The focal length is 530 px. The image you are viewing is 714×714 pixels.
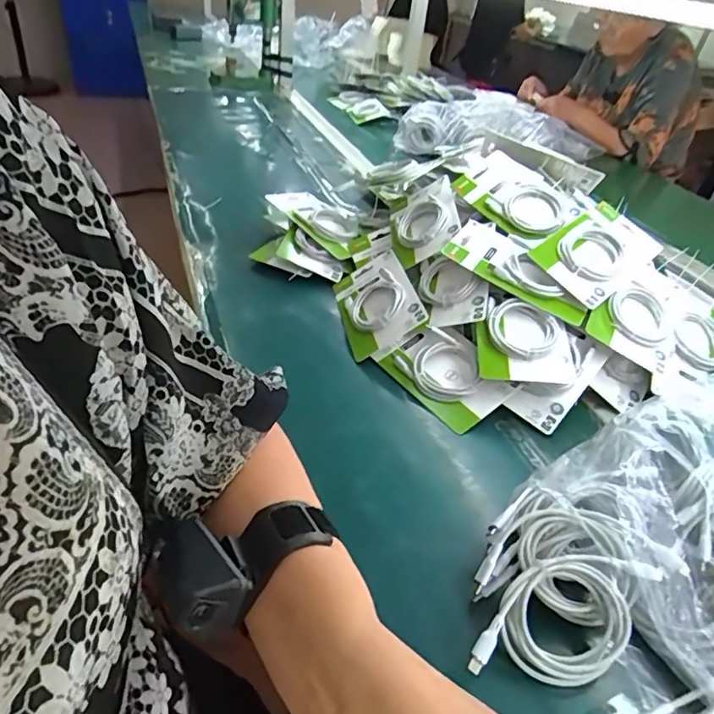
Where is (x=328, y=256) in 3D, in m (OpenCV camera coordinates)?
(-0.042, -0.149, 0.788)

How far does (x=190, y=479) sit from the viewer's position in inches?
12.18

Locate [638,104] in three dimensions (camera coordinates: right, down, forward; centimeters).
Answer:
(92.5, -83.0, 174.3)

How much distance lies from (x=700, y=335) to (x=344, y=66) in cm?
190.0

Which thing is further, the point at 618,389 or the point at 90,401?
the point at 618,389

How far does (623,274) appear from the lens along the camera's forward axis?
654mm

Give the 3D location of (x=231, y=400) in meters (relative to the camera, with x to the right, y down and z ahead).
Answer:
(-0.077, 0.027, 0.324)

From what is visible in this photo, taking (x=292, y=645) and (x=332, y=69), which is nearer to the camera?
(x=292, y=645)

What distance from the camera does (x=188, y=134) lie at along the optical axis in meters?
1.73

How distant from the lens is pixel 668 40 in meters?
1.97

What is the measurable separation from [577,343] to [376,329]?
0.787 ft

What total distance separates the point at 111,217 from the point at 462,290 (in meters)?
0.47

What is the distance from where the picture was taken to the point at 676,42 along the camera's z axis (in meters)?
1.93

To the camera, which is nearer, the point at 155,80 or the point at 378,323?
the point at 378,323

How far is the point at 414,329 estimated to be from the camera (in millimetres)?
633

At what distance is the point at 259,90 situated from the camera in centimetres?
167.9

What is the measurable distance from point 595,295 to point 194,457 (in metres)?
0.51

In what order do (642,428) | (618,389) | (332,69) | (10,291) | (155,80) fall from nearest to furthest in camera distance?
(10,291) → (642,428) → (618,389) → (155,80) → (332,69)

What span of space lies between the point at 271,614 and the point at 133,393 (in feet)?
0.42

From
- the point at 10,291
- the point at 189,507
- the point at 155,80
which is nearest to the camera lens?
the point at 10,291

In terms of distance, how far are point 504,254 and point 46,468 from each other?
58.3 centimetres

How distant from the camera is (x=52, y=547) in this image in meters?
0.19

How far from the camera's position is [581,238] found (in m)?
0.67
